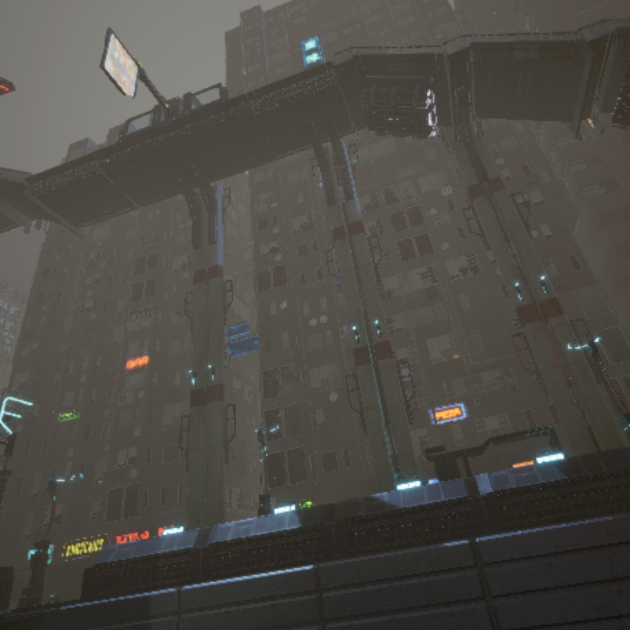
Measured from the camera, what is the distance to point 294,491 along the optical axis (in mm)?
29038

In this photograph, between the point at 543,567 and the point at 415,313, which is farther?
the point at 415,313

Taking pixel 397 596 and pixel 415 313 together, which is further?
pixel 415 313

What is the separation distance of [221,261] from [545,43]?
78.4 ft

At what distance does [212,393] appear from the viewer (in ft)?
90.0

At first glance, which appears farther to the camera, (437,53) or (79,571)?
(79,571)

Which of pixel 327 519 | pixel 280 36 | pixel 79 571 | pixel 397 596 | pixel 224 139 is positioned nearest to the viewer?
pixel 397 596

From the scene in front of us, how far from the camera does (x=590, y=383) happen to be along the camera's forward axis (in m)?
20.6

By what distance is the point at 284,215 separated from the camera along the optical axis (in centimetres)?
4034

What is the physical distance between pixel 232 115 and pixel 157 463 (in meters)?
26.2

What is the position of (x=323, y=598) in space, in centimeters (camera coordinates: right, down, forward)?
(35, 1048, 1688)

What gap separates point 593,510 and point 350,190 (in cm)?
2276

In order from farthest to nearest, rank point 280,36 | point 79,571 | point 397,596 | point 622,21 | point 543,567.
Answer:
1. point 280,36
2. point 79,571
3. point 622,21
4. point 397,596
5. point 543,567

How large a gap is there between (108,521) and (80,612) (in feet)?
44.6

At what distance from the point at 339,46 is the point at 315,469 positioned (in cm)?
4466

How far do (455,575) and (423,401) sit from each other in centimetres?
1550

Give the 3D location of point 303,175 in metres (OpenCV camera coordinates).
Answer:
(-1.03, -13.82, 42.95)

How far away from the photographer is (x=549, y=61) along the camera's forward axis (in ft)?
74.1

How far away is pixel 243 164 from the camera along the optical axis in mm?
32906

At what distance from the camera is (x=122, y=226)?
48.3 meters

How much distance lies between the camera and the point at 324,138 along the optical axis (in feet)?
104

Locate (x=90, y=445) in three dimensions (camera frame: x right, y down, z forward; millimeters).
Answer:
(-18086, 10470, 37120)

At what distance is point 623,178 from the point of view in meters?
33.3
